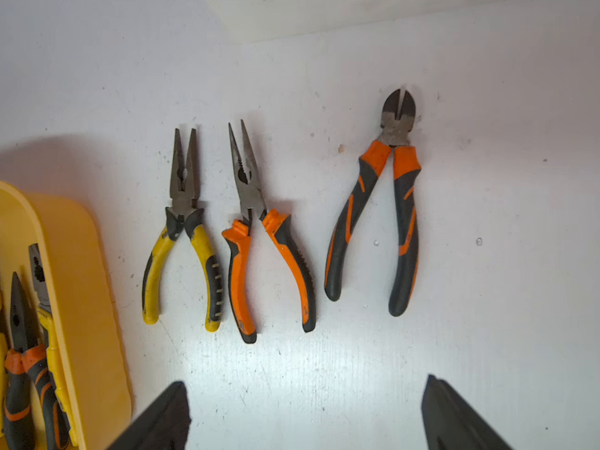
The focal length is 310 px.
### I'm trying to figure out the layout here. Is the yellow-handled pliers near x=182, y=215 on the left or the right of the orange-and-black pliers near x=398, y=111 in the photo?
left

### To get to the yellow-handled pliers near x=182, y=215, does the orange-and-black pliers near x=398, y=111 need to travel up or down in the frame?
down

